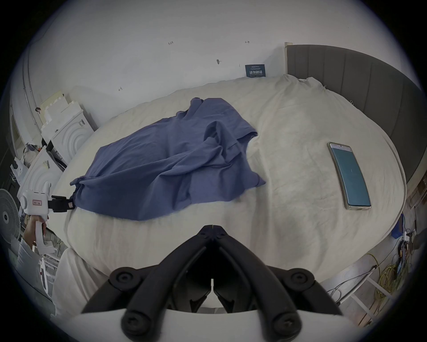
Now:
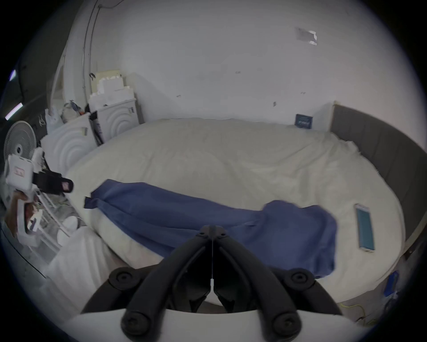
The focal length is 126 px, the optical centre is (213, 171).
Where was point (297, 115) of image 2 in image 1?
[247, 66]
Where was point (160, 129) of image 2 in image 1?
[108, 129]
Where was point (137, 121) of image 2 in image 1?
[91, 130]
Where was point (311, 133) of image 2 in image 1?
[265, 79]
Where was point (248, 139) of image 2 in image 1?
[185, 105]
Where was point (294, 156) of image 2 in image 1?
[235, 104]
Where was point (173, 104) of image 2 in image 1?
[118, 99]
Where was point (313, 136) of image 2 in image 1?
[266, 81]
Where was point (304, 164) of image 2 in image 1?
[248, 110]
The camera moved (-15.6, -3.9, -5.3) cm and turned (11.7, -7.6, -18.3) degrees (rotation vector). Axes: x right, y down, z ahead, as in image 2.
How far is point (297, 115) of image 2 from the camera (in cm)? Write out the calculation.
In image 1: (247, 66)
Lens distortion: too large to triangulate
Depth ≈ 94.3 cm
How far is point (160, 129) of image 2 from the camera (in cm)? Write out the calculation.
In image 1: (108, 129)
Lens distortion: too large to triangulate
Depth ≈ 91.3 cm
